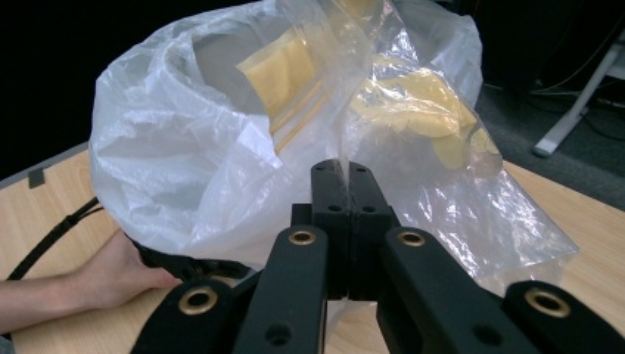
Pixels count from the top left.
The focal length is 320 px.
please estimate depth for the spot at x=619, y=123 1.505 metres.
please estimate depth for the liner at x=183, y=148 0.182 metres.
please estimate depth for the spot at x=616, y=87 1.551 metres.
